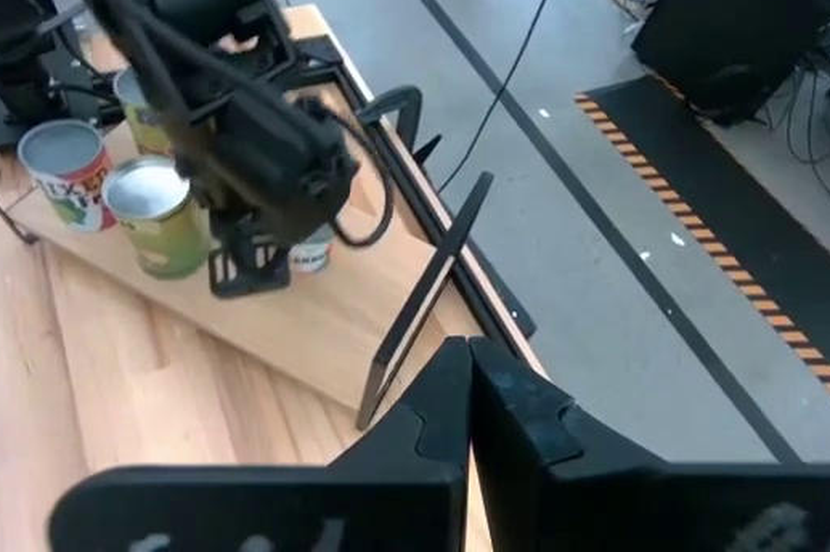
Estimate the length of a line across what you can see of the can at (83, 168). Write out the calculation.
Physical size ≈ 6.4 cm
Edge pixels: (46, 195), (106, 152)
Size in the image = √((106 − 46)² + (195 − 152)²) = 74 px
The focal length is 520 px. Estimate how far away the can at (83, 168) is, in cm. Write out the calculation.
Depth = focal length × physical size ÷ size in the image = 520 × 6.4 ÷ 74 = 45.0 cm
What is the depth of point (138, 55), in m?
0.25
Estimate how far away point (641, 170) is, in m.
2.07
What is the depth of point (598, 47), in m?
2.52
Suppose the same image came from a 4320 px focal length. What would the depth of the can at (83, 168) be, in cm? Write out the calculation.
Depth = focal length × physical size ÷ size in the image = 4320 × 6.4 ÷ 74 = 373.6 cm
